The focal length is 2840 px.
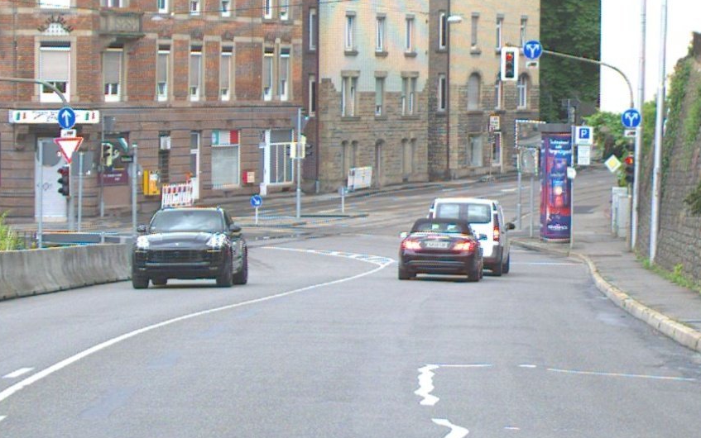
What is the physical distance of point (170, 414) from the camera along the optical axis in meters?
19.7

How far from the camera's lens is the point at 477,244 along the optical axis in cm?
6224

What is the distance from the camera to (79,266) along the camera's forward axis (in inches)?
2133

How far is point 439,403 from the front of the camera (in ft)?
70.5

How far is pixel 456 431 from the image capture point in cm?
1857
